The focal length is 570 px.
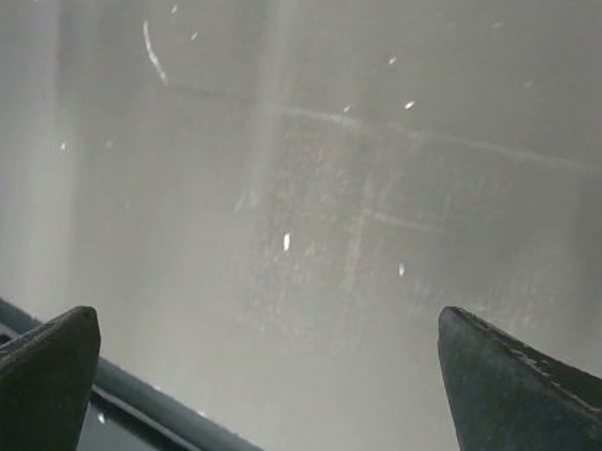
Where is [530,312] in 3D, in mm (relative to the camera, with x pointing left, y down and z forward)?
(-91, 35, 227)

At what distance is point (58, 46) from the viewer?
37.1 cm

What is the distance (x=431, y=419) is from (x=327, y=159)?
128mm

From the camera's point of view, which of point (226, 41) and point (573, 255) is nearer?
point (573, 255)

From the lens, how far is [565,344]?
0.727 ft

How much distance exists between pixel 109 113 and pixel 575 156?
0.863 ft

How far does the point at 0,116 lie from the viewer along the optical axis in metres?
0.416

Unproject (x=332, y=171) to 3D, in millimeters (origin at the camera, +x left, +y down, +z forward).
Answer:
(-14, -25, 270)

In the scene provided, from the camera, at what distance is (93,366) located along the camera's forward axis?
141mm

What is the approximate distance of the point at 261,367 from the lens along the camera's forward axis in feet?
0.999

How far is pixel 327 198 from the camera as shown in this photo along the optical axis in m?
0.272

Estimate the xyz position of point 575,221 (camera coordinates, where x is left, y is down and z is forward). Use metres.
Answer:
(-0.103, -0.001, 0.216)

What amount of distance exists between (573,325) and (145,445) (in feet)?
0.886

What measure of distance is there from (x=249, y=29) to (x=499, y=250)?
0.531 feet

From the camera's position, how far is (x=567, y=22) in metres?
0.211

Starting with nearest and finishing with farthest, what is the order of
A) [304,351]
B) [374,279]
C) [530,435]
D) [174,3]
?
[530,435] → [374,279] → [304,351] → [174,3]

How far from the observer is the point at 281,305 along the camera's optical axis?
11.54 inches

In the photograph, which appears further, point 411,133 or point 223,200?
point 223,200

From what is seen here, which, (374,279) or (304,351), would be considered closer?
(374,279)

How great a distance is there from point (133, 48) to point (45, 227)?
151mm

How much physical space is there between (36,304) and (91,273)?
0.076 meters

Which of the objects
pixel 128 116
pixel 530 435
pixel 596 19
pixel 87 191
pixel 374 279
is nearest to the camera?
pixel 530 435

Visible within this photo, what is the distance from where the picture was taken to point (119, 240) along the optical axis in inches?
14.05
